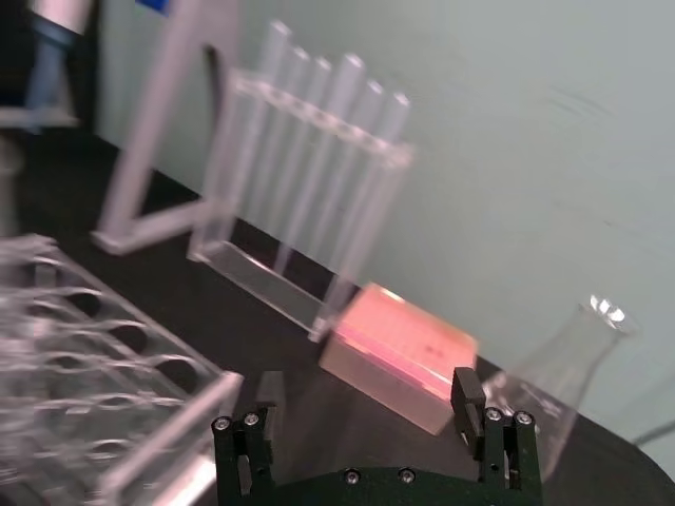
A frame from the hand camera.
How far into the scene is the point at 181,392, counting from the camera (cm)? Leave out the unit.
29.0
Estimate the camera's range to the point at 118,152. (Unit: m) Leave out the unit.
0.569
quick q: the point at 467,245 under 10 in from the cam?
No
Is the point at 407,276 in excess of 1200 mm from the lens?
No
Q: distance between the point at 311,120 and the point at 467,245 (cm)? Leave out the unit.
47.2
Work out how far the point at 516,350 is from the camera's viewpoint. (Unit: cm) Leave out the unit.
77.2
